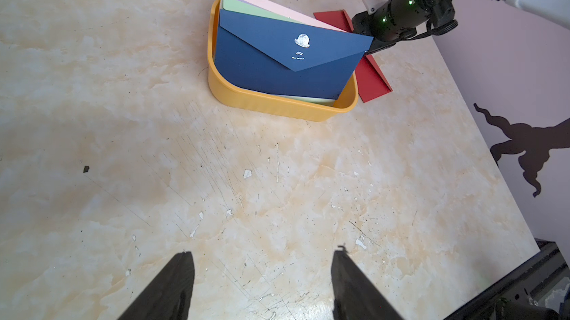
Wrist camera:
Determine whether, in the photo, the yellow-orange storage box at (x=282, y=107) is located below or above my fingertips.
Above
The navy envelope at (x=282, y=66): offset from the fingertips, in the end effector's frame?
3.5 centimetres to the right, 2.8 centimetres up and 26.2 centimetres forward
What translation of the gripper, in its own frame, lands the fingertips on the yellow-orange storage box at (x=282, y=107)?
3.7 centimetres to the right, 2.7 centimetres down and 25.7 centimetres forward
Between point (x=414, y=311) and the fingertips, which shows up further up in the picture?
The fingertips
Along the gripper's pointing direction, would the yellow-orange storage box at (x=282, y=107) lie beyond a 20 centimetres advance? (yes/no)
Yes
